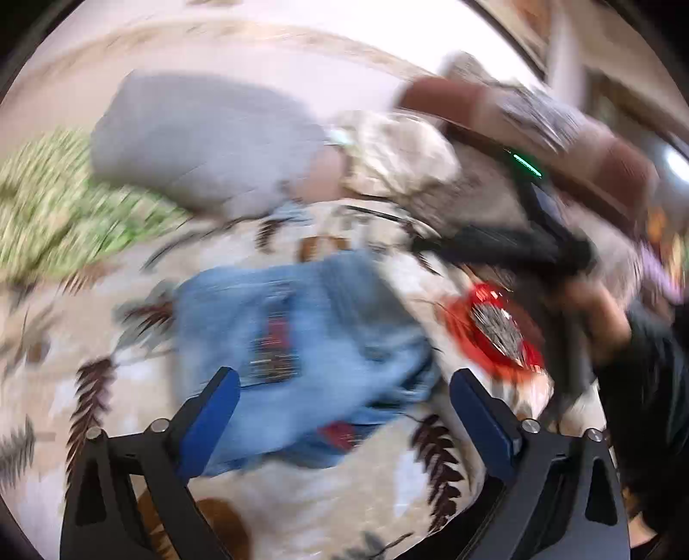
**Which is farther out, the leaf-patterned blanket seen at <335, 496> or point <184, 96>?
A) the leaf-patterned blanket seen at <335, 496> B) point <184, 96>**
B

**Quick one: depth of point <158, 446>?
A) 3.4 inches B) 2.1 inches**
B

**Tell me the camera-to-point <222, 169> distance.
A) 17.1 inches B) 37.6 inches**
A

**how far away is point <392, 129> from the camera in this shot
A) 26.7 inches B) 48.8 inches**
A

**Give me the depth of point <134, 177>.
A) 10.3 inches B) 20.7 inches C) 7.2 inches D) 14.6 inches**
D

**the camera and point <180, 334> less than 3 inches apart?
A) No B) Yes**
A

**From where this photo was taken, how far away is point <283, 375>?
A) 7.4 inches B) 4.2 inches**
A

